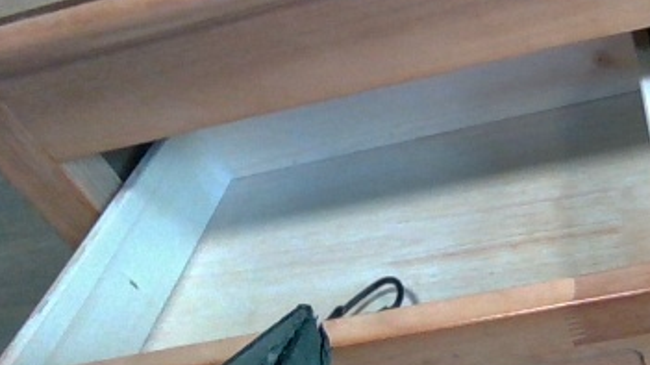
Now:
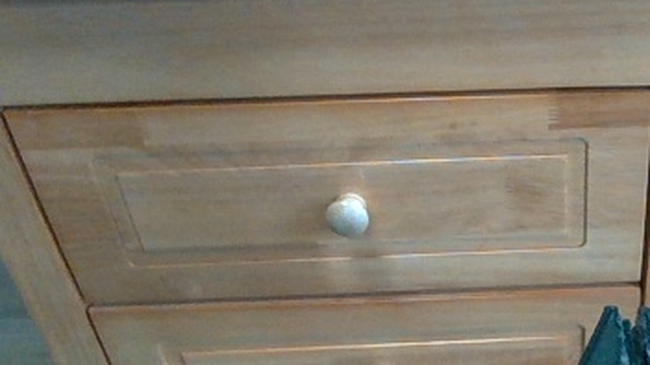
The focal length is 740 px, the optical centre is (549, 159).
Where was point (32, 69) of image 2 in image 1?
[72, 125]
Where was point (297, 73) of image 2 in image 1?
[300, 83]
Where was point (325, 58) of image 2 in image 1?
[321, 64]
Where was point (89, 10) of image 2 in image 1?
[99, 63]
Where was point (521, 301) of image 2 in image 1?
hidden
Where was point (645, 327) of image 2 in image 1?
on the gripper
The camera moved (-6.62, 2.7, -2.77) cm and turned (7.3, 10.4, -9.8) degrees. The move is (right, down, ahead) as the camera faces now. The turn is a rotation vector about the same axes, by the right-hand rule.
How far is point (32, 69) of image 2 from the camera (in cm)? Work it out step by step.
In image 1: (72, 125)
Lens distortion: too large to triangulate
Estimated depth ≈ 40.3 cm
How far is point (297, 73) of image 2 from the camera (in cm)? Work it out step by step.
In image 1: (300, 83)
Lens distortion: small
Without the rotation = (300, 83) rotated by (-7.3, -10.4, 9.8) degrees = (153, 119)
Parallax in x = 153 - 297 = -144 px
Pixels from centre = 153 - 549 = -396 px
Depth = (focal length * move right - pixels from centre * move ahead) / parallax = (740 * (-6.62) - (-396) * (-2.77)) / (-144) = (-4898.8 - 1096.92) / (-144) = -5995.72 / (-144) = 41.6 cm
